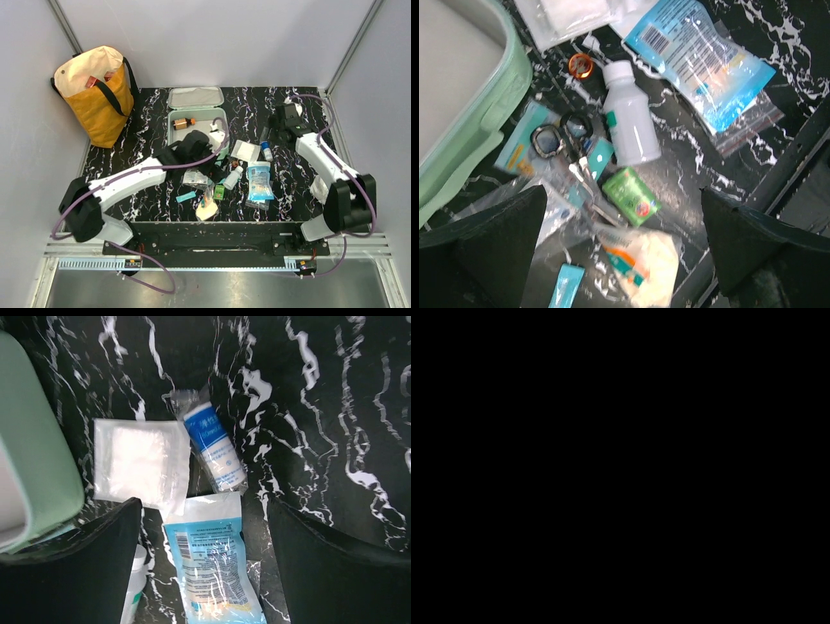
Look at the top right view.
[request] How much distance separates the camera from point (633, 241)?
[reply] roughly 0.284 m
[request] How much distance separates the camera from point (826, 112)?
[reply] roughly 0.340 m
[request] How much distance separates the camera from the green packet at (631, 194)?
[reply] roughly 0.278 m
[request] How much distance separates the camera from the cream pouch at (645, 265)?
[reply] roughly 0.281 m
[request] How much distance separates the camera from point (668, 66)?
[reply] roughly 0.290 m
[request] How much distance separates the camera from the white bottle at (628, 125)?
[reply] roughly 0.251 m
